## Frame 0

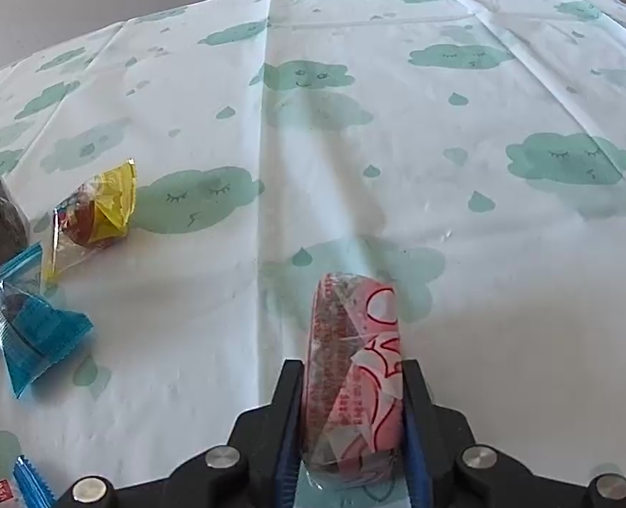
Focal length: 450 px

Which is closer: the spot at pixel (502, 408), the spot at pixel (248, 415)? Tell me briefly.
The spot at pixel (248, 415) is nearer.
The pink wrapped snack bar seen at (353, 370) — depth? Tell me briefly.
It's 10.1 centimetres away.
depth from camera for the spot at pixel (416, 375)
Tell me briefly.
Its depth is about 10.4 centimetres.
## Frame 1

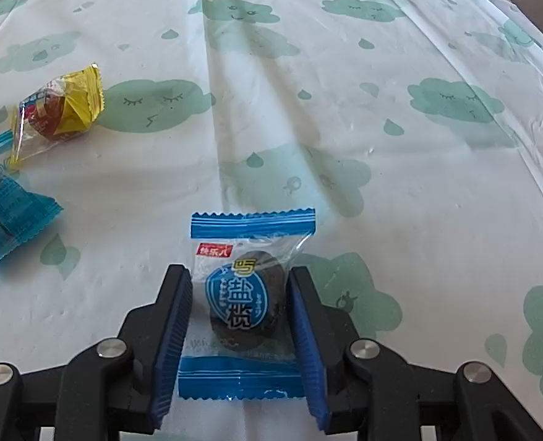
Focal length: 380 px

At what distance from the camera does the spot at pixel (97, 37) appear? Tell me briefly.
21.9 centimetres, roughly.
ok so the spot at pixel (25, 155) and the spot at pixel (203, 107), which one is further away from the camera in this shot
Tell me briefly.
The spot at pixel (203, 107) is farther.
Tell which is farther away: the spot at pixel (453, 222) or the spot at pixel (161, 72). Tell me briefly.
Farther: the spot at pixel (161, 72)
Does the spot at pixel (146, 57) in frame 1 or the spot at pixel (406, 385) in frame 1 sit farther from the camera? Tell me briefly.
Looks like the spot at pixel (146, 57) in frame 1.
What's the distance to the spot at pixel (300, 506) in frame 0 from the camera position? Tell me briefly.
10.8 centimetres.
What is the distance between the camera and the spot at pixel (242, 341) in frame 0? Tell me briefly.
I'd say 14.6 centimetres.
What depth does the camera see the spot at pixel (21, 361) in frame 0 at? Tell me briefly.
Somewhere near 13.6 centimetres.
